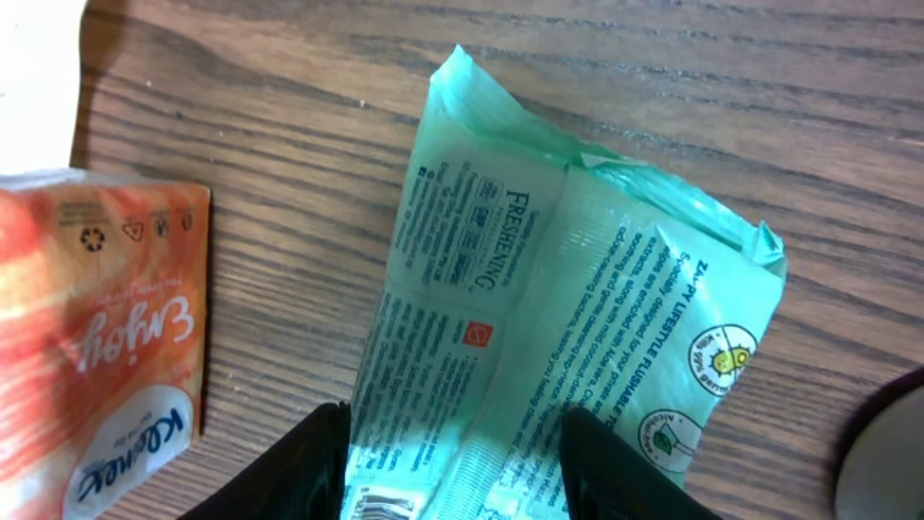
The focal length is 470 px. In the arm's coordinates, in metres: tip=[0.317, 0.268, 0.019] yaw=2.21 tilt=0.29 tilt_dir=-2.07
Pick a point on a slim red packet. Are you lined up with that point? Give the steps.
Slim red packet: pixel (104, 236)
Where the gripper would land: (458, 423)
Gap right in the image ~ -0.069 m
Gap up in the image ~ 0.039 m
Image right, in the arm's axes = (cos(yaw), sin(yaw)) = (cos(2.21), sin(2.21)) = (-0.597, 0.803)
Image up, in the arm's axes = (-sin(yaw), cos(yaw)) = (-0.803, -0.597)
Move = gap right * image right + gap up * image up = -0.069 * (-0.597, 0.803) + 0.039 * (-0.803, -0.597) = (0.010, -0.079) m
Target = tip + move = (0.317, 0.268) + (0.010, -0.079) = (0.327, 0.189) m
Length of the move = sqrt(0.010**2 + (-0.079)**2) = 0.080 m
Lined up (within 0.02 m)? 0.080 >= 0.02, so no
